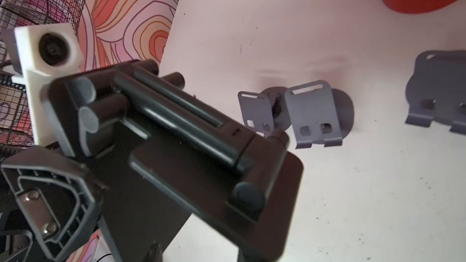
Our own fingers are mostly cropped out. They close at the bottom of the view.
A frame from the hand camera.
To be aimed dead at the stand at (x=186, y=137), I should move in my camera view up.
The left/right displacement of the stand at (x=186, y=137) relative to the tool tip is 0.3 inches to the left.
The forward distance from the fingertips along the gripper's axis to the stand at (x=186, y=137) is 1.2 inches.
